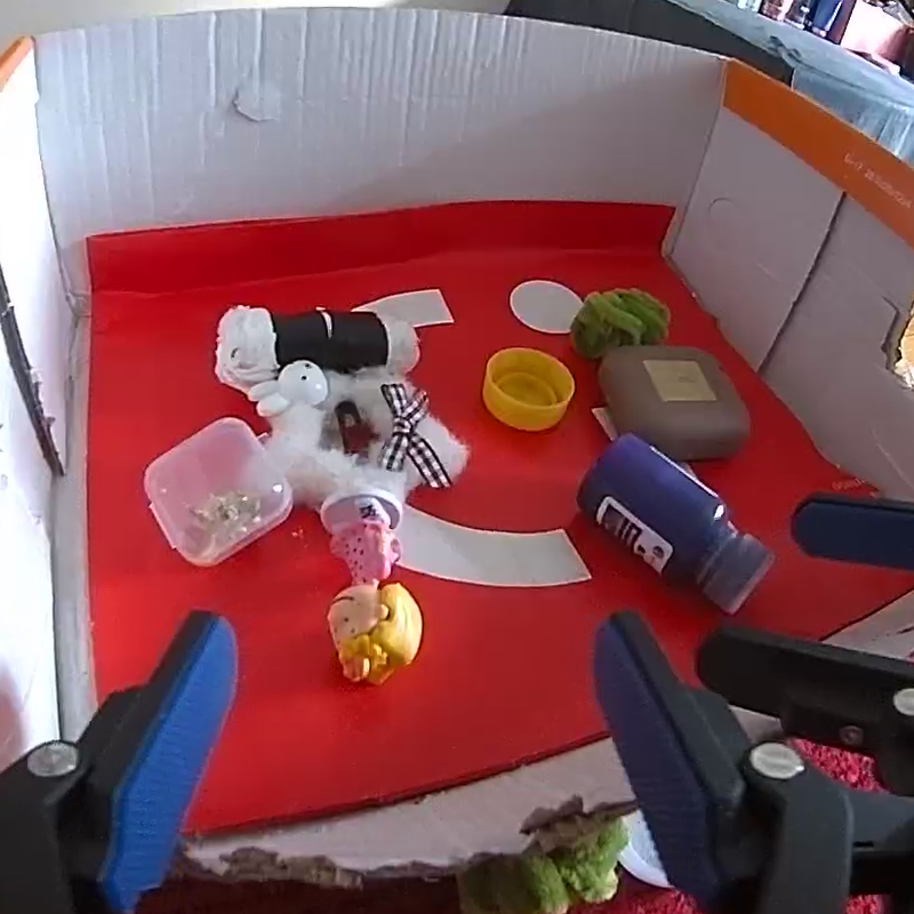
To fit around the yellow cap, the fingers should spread 3.2 cm.
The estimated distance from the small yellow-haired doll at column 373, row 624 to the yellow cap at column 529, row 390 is 12.0 cm.
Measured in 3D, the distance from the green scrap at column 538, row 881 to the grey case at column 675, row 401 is 16.0 cm.
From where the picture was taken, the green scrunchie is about 24.3 cm away.
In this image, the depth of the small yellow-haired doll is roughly 15.1 cm.
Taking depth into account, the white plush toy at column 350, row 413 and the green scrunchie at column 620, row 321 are 10.6 cm apart.
